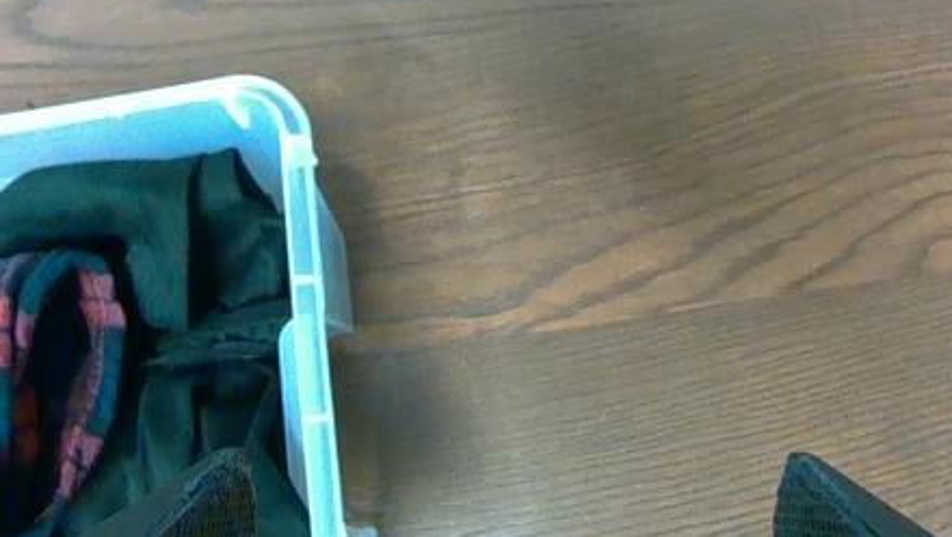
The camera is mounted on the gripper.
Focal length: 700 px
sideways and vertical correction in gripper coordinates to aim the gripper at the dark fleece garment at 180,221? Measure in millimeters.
Left: 138 millimeters and down: 38 millimeters
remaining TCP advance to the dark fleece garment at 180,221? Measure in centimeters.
19.4 centimeters
